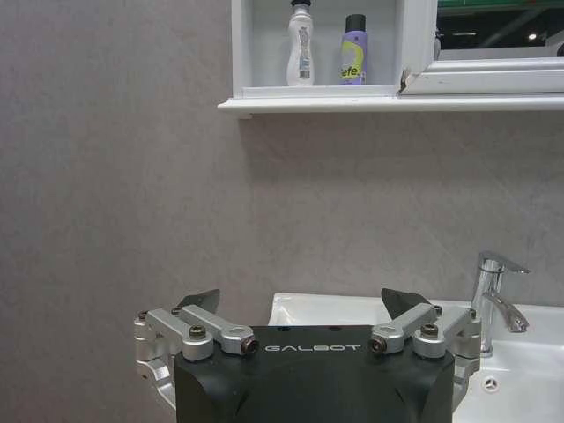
1. how far apart the surface at x=465, y=23 and the surface at x=386, y=101
A) 26.7 cm
B) 9.2 cm
C) 13.1 cm
D) 18.7 cm
D)
2. Not the pixel distance, the real one: how far is the surface at x=270, y=315 from the surface at x=509, y=113?
A) 61.7 cm
B) 24.8 cm
C) 15.7 cm
D) 39.1 cm
A)
3. Tell me the distance from the camera to the surface at x=465, y=23.
A) 23.2 cm
B) 35.8 cm
C) 55.3 cm
C)
4. Estimate how far from the lens the surface at x=270, y=315 is.
A) 40.8 cm
B) 76.4 cm
B)
5. Depth of the surface at x=388, y=16 from the viewer?
A) 13.9 cm
B) 29.5 cm
C) 6.6 cm
D) 62.6 cm
D)
6. Checking: how far is the surface at x=298, y=226 from my camera right now?
A) 71.8 cm
B) 50.5 cm
C) 35.5 cm
A)
7. Which one is more distant from the lens: the surface at x=386, y=101 or the surface at x=509, y=113?
A) the surface at x=509, y=113
B) the surface at x=386, y=101
A)
